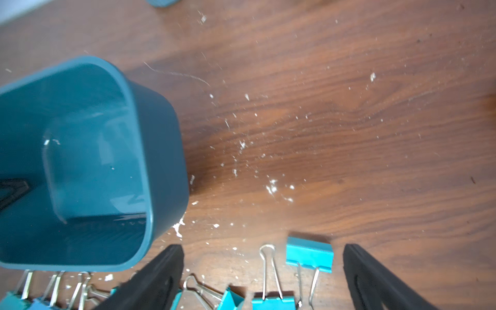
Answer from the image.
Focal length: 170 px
Q1. Which way, and how far, should the hand shift sideways to be centered on the teal binder clip seen at (309, 254)?
A1. 6.0 cm right.

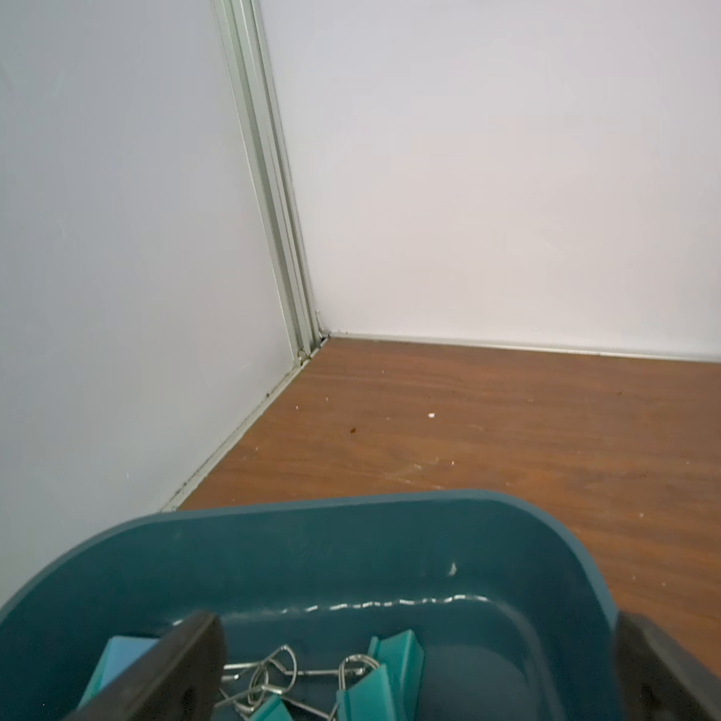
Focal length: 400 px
Q2. Which way, and how far, should the hand shift sideways to be centered on the dark teal storage box seen at (460, 566)?
A2. 2.7 cm right.

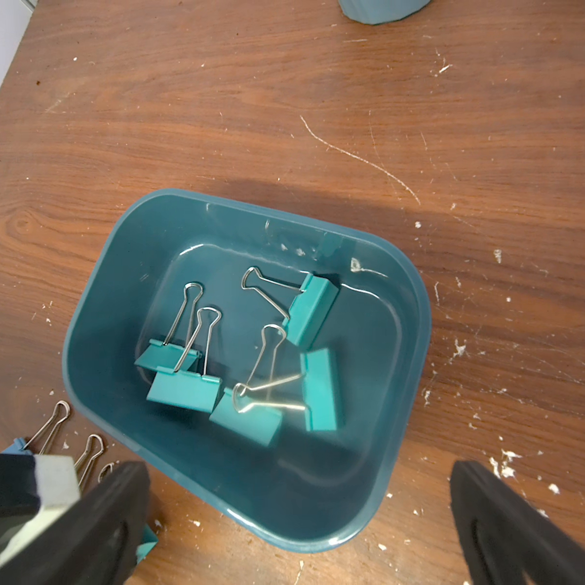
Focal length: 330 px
Q3. Which way, and how far, should the hand shift sideways to be centered on the dark teal storage box seen at (301, 492)?
A3. 1.0 cm right.

